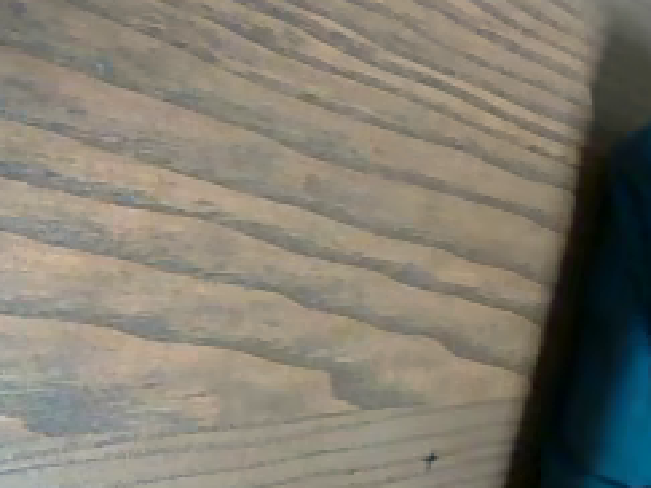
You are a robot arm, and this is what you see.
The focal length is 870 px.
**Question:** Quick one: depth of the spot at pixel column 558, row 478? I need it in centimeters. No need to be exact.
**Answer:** 29 centimeters

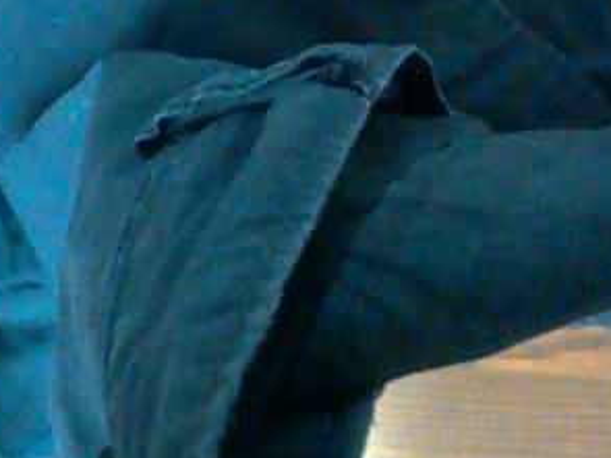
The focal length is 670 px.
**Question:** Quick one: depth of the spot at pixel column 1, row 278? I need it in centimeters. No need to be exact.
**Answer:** 28 centimeters

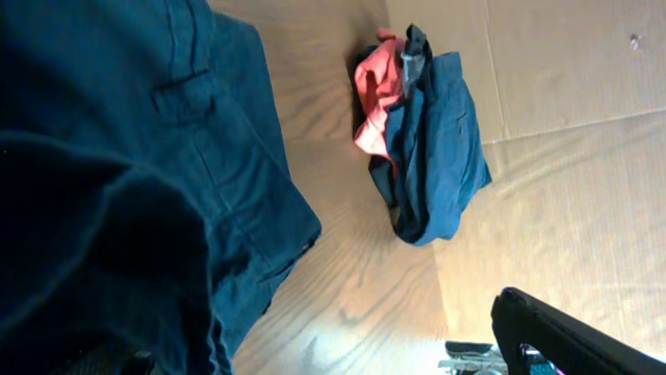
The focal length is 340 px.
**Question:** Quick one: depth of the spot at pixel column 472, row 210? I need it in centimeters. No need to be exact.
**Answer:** 66 centimeters

